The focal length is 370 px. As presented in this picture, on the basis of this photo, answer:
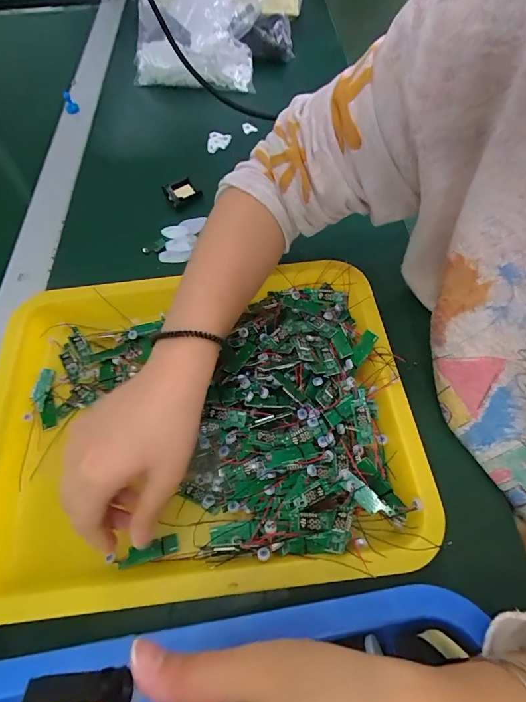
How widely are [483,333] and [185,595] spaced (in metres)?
0.257

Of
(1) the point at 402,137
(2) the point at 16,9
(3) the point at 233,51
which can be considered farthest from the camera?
(2) the point at 16,9

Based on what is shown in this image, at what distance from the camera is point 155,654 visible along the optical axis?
15.1 centimetres

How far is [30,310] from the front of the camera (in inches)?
13.62

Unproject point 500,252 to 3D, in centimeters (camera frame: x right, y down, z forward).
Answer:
(14.1, -5.9, 22.5)

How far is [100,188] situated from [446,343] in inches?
18.83

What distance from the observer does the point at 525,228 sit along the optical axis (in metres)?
0.211

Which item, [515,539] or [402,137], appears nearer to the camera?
[402,137]

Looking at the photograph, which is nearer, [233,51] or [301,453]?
[301,453]

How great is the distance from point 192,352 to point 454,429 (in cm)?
21.2

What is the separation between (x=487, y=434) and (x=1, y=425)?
383 millimetres

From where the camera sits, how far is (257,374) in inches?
12.09

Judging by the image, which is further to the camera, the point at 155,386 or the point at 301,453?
the point at 301,453

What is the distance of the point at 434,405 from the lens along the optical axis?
0.301 meters

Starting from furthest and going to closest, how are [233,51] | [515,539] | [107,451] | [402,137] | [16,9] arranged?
[16,9] → [233,51] → [515,539] → [402,137] → [107,451]

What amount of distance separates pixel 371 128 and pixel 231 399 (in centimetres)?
21.2

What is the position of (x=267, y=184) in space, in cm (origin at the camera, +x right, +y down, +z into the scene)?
(0.3, -12.9, 29.2)

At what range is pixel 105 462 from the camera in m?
0.205

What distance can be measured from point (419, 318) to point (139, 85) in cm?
59.5

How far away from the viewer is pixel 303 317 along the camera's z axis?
358mm

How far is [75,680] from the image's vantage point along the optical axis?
0.143 meters

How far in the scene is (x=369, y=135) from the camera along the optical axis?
0.243 metres

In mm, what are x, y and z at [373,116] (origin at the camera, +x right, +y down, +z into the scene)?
(69, -146, 236)
